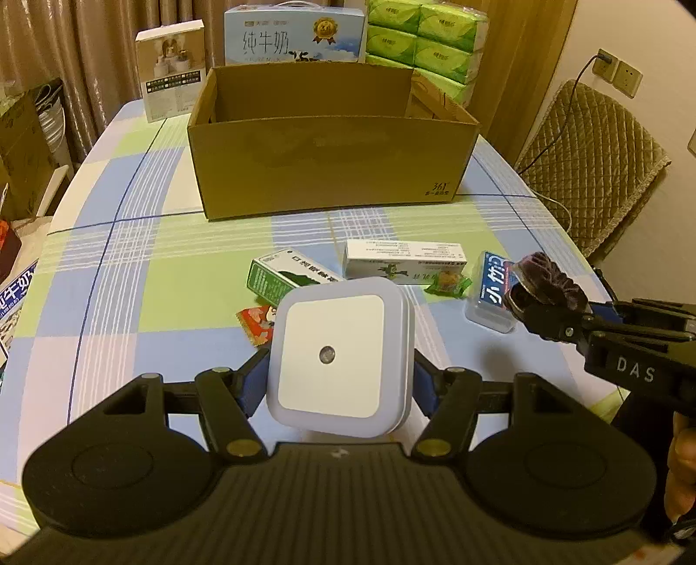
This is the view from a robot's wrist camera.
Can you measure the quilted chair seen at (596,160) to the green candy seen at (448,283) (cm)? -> 75.8
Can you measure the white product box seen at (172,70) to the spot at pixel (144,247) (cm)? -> 37.7
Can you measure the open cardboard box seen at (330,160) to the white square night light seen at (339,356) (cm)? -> 26.7
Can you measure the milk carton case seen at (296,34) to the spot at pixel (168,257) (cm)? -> 48.1
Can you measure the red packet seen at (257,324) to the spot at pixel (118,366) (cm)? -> 14.3
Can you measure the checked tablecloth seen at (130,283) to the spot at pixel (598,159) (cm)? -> 104.9
